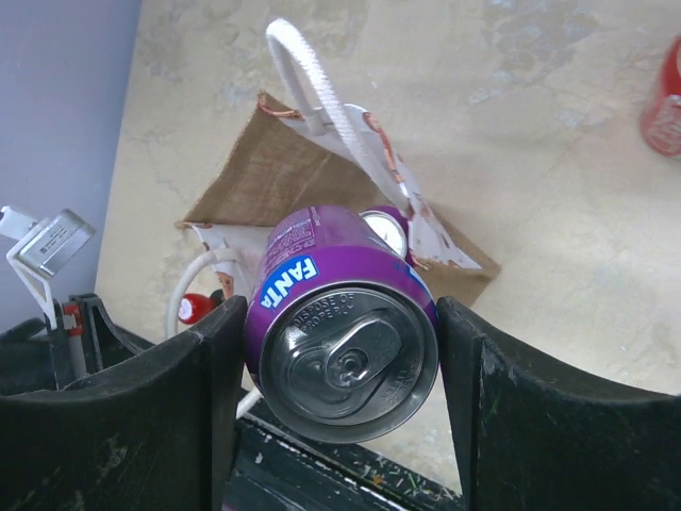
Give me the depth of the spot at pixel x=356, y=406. It's roughly 12.7 centimeters from the lens.
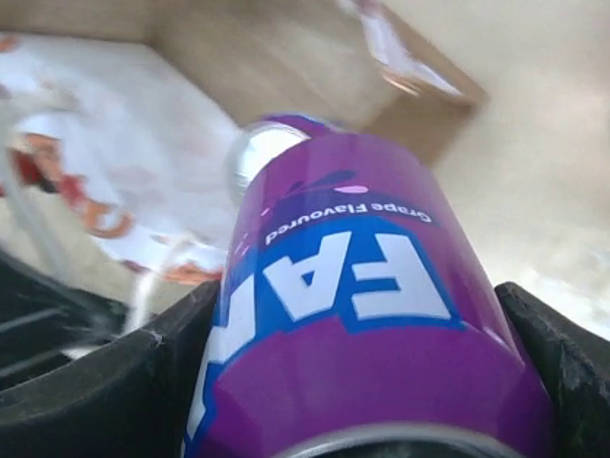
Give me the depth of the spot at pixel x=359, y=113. It's roughly 38.1 centimeters from the lens.
